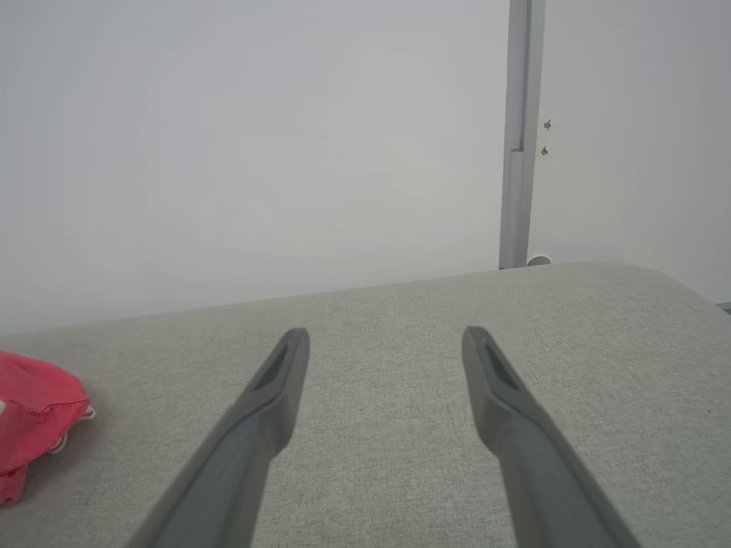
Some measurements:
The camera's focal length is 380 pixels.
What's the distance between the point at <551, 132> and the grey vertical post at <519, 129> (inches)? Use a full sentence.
The vector from the point at <551, 132> to the grey vertical post at <519, 129> has a length of 2.0 inches.

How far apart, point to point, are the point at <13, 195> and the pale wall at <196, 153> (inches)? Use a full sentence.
The 3D distance between the point at <13, 195> and the pale wall at <196, 153> comes to 10.8 inches.

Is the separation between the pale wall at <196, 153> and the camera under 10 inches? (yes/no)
No.

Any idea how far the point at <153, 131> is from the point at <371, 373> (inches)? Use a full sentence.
The direct distance between the point at <153, 131> and the point at <371, 373> works out to 17.4 inches.

